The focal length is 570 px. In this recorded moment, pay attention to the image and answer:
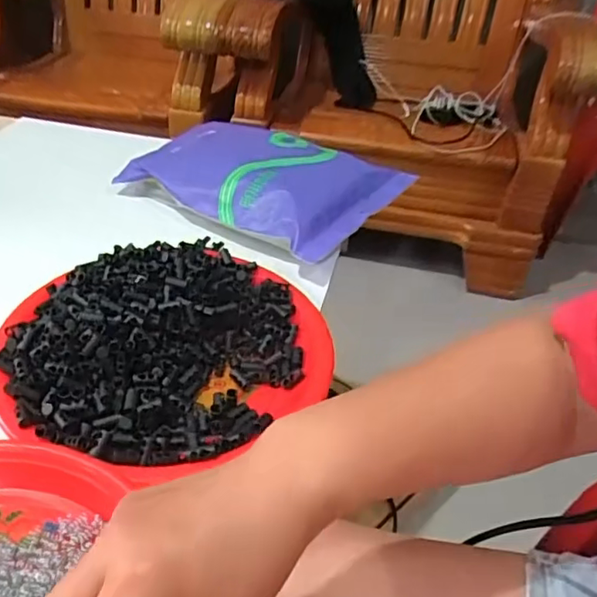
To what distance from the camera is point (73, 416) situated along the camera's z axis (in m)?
0.377

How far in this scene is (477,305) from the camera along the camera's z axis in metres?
1.519

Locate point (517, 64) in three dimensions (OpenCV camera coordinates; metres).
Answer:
(0.488, -0.526, 1.412)

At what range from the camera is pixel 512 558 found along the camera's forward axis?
1.393ft

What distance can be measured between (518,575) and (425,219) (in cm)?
106.3

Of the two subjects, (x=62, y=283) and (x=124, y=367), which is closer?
(x=124, y=367)

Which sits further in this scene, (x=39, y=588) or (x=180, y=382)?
(x=180, y=382)

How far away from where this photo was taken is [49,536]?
322 millimetres

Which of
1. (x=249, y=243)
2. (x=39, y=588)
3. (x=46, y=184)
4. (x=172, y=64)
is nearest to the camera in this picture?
(x=39, y=588)

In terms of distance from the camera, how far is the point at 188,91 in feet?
4.355

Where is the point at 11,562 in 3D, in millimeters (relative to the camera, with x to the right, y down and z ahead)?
(-164, 151, 302)

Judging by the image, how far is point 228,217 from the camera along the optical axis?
1.962 ft

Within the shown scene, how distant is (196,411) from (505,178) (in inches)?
42.88

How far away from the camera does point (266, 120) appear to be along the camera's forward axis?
1.410 m

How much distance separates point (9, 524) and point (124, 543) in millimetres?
167

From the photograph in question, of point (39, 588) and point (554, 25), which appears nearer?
point (39, 588)

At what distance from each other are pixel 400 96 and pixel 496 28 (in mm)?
296

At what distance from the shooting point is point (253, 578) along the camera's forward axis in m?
0.223

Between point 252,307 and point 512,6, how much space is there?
4.829ft

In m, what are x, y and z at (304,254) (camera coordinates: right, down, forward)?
(0.004, -0.041, 0.564)

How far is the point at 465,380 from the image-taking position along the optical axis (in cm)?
30.3

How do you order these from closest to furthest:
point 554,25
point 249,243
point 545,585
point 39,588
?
point 39,588
point 545,585
point 249,243
point 554,25

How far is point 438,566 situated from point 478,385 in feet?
0.548
